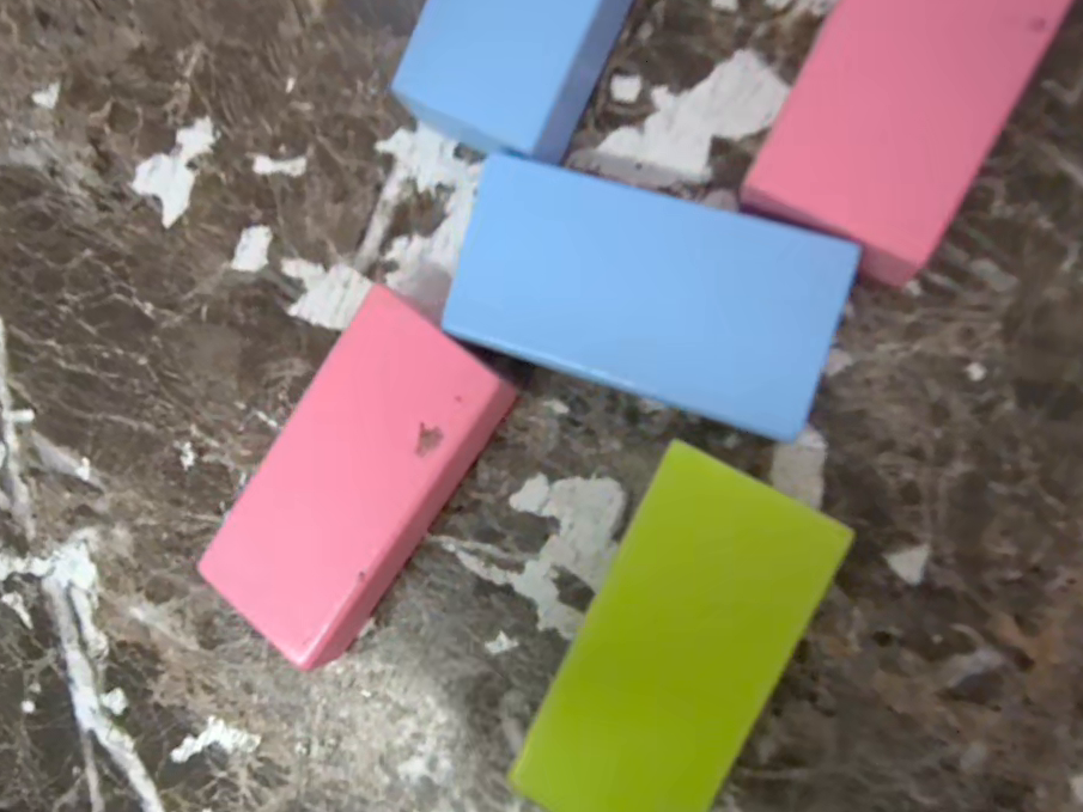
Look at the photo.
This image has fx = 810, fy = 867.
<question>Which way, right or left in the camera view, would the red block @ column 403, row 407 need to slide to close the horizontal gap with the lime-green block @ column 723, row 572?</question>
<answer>right</answer>
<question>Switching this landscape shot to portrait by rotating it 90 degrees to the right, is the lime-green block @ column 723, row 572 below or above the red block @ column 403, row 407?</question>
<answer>below</answer>
